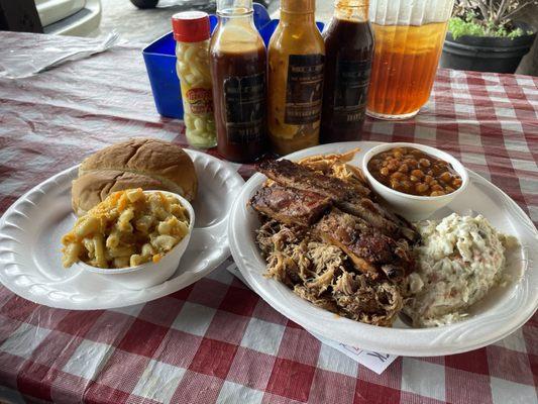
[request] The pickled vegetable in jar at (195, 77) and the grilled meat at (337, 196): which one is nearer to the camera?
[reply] The grilled meat, by the look of it.
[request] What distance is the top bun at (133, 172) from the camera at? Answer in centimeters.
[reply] The depth is 51 centimeters.
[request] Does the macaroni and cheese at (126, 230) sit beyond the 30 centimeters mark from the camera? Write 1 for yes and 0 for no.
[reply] 1
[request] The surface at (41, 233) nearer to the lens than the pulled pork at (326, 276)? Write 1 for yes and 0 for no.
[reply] 0
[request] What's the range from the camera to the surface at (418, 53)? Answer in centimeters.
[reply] Estimated at 61 centimeters.
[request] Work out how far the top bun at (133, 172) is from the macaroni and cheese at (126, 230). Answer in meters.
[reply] approx 0.11 meters
